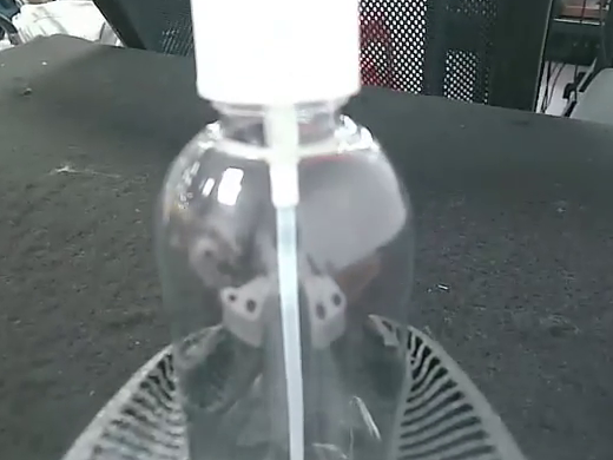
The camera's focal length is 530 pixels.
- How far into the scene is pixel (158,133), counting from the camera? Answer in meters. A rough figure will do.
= 0.32
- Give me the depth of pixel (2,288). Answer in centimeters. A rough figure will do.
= 22
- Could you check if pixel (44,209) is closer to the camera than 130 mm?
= no
